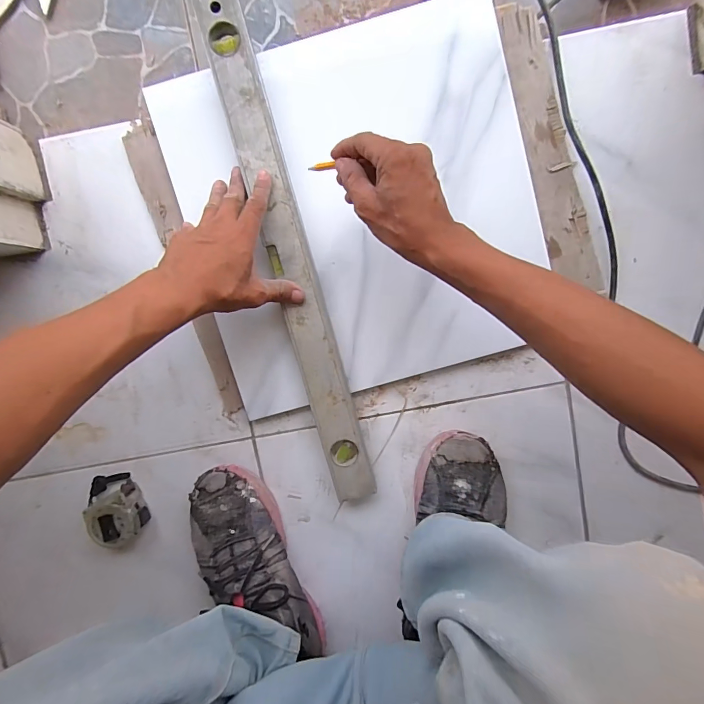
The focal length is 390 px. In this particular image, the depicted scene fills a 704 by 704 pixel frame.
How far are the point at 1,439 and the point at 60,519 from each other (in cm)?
41.1

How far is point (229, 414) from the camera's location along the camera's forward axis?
50.0cm

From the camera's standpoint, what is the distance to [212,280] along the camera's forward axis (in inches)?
13.97

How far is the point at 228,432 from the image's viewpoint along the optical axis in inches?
20.00

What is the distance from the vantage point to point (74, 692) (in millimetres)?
207

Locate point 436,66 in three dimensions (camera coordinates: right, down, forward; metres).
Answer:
(0.093, -0.314, 0.423)

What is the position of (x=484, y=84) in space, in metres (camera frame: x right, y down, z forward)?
(0.147, -0.296, 0.425)

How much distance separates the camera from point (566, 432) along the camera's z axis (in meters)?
0.498

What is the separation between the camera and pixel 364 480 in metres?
0.477

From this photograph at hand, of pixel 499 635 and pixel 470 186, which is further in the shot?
pixel 470 186

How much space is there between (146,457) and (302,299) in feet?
0.980

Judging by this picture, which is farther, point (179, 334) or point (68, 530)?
point (68, 530)

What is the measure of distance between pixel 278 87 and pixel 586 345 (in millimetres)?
413

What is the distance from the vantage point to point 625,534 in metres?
0.493

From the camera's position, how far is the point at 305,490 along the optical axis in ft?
1.684

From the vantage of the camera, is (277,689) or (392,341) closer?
(277,689)

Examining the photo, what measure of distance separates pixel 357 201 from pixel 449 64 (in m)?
0.225

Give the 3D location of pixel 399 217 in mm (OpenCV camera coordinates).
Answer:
(39, -110, 318)

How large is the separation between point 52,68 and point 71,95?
0.127ft

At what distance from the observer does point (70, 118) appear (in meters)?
0.520

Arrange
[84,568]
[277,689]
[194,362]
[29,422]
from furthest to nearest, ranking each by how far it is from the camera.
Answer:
[84,568] > [194,362] > [277,689] > [29,422]

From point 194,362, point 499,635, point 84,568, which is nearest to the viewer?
point 499,635

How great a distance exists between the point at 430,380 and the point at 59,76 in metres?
0.633
